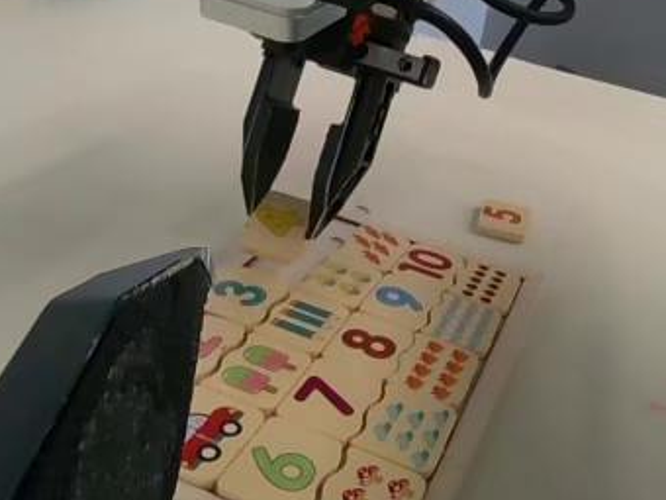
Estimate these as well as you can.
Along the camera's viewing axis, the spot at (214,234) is 36.0 centimetres out.
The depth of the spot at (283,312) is 31.3 centimetres.
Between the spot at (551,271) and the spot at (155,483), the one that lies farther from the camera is the spot at (551,271).
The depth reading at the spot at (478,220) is 41.0 centimetres.
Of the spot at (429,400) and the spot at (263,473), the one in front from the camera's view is the spot at (263,473).
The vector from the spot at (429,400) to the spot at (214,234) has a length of 13.5 centimetres.
